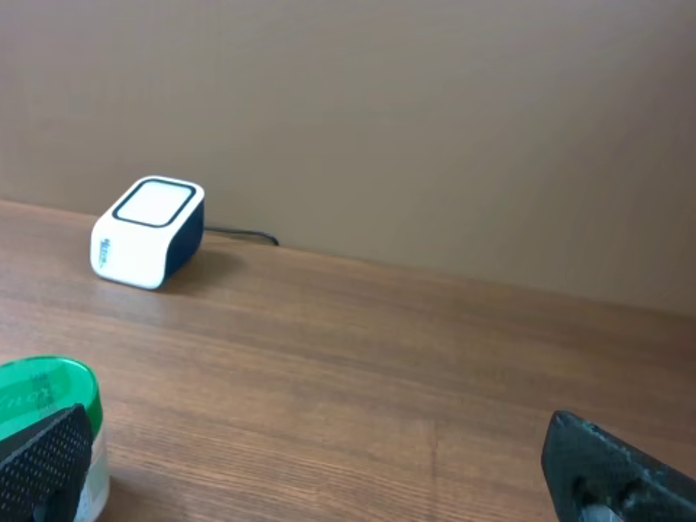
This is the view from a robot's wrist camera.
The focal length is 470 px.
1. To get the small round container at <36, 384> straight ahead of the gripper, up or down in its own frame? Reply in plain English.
In the gripper's own frame, the vertical direction toward the small round container at <36, 384> is down.
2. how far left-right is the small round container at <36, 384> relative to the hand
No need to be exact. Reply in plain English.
Measured sideways from the fingers, the position of the small round container at <36, 384> is 14 cm left.
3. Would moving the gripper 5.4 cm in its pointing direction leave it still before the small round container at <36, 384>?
Yep
